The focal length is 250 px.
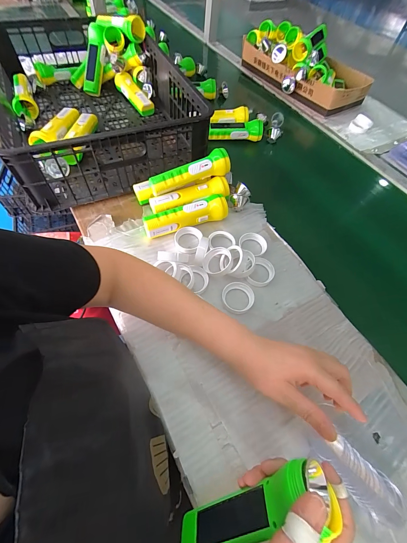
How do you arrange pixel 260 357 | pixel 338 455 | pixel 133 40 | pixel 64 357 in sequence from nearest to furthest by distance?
1. pixel 64 357
2. pixel 260 357
3. pixel 338 455
4. pixel 133 40

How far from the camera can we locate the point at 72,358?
0.177 meters

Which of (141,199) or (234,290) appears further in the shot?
(141,199)

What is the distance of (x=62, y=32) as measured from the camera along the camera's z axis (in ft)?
1.912

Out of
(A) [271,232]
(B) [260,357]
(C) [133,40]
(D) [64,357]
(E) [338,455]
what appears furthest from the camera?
(C) [133,40]

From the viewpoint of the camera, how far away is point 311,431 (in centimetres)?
32.5

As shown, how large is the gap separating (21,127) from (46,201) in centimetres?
22.5

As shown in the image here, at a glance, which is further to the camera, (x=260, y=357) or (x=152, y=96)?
(x=152, y=96)

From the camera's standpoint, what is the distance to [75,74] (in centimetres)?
62.7

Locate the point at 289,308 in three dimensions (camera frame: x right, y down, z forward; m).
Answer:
(0.143, 0.062, 0.414)

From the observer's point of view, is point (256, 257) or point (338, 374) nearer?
point (338, 374)

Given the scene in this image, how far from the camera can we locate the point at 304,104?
67.3 centimetres

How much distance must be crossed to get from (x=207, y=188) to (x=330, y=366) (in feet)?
1.210

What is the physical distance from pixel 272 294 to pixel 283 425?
0.630 ft

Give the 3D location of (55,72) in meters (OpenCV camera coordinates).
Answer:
(-0.364, -0.490, 0.616)

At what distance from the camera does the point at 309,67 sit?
61.9 centimetres

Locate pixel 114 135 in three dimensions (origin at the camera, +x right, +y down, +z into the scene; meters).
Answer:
(-0.145, -0.222, 0.407)

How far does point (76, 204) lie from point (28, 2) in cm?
77.7

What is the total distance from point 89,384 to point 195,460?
210 millimetres

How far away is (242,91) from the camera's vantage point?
0.815 m

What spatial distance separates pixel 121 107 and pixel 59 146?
0.353 meters

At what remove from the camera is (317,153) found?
699mm

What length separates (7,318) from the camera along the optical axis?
172mm
